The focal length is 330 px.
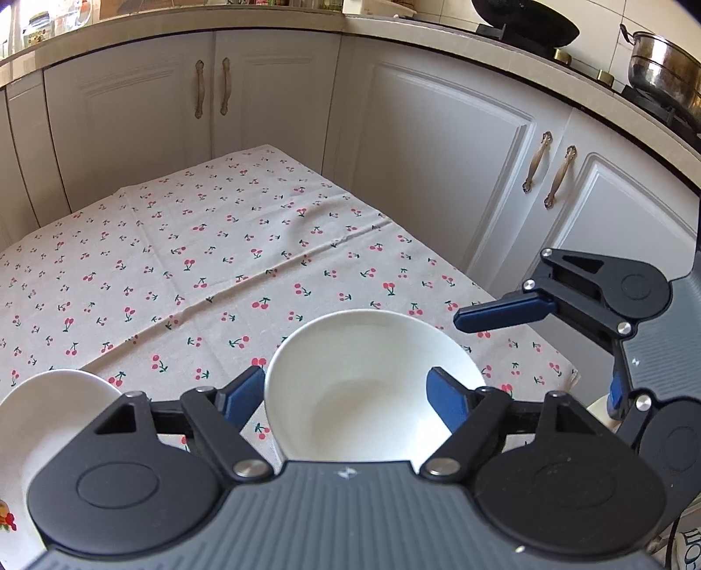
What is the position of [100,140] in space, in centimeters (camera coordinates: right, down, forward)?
(-51.5, -32.0, 47.8)

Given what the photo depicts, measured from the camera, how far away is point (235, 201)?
16.05 inches

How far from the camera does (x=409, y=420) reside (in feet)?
0.56

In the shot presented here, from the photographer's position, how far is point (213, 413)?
8.5cm

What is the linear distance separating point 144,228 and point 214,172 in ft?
0.52

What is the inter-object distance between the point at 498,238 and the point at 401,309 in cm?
49.8

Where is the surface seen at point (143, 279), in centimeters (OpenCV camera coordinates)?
(-21.3, -1.6, 29.3)

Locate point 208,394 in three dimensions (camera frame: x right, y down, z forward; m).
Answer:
(-0.049, 0.035, 0.103)

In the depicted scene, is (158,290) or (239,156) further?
(239,156)

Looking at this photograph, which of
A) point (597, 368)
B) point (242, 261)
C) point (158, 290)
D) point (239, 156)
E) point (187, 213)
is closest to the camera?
point (158, 290)

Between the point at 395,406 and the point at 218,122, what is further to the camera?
the point at 218,122

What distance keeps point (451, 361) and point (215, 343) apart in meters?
0.19

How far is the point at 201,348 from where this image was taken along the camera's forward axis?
0.25 m

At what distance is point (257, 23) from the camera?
0.51m

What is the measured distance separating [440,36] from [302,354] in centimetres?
68.5

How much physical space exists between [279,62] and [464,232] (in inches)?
25.05

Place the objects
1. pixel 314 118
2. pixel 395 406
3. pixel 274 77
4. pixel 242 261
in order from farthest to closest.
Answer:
1. pixel 314 118
2. pixel 274 77
3. pixel 242 261
4. pixel 395 406

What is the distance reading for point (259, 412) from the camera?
8.80 inches

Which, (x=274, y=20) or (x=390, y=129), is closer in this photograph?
(x=274, y=20)

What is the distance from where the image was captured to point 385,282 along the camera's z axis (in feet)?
1.11

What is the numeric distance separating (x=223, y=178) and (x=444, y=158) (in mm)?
511

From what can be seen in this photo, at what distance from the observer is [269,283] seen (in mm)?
314

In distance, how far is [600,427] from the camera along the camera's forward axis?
6.3 centimetres
